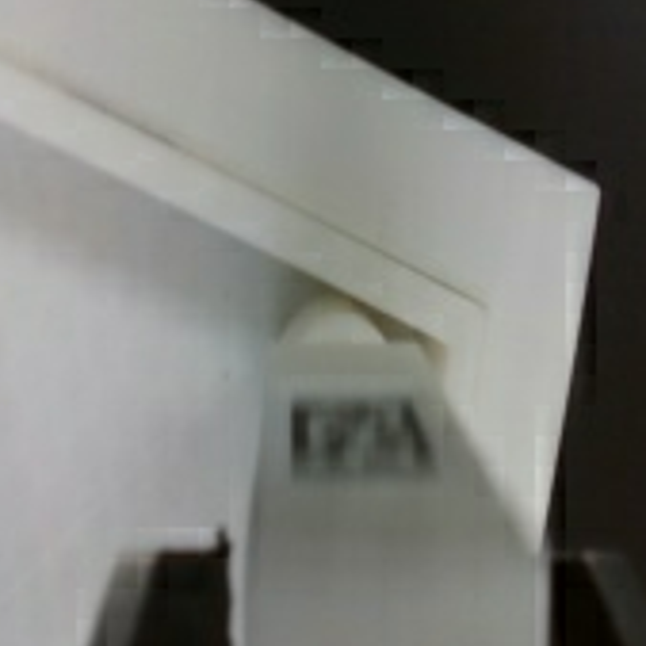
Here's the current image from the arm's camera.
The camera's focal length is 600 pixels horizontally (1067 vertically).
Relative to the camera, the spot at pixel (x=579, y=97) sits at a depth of 15.8 cm.
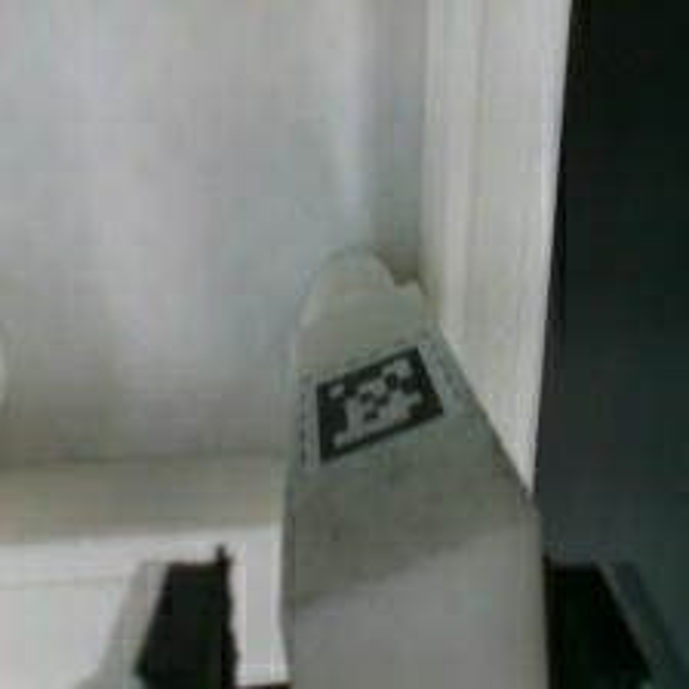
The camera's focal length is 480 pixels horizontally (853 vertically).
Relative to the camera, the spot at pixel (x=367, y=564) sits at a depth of 5.7 cm.
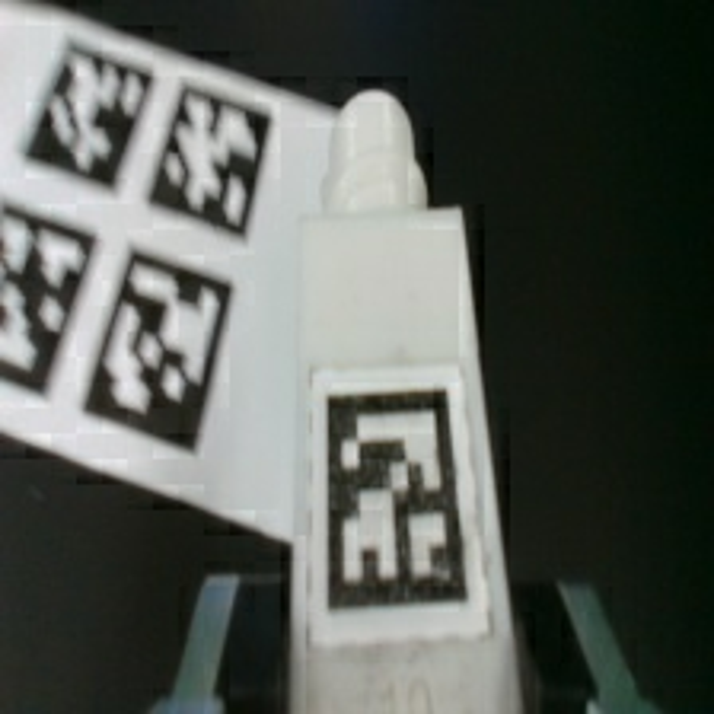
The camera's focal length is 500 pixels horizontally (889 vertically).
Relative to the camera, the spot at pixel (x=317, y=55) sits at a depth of 25.2 cm.
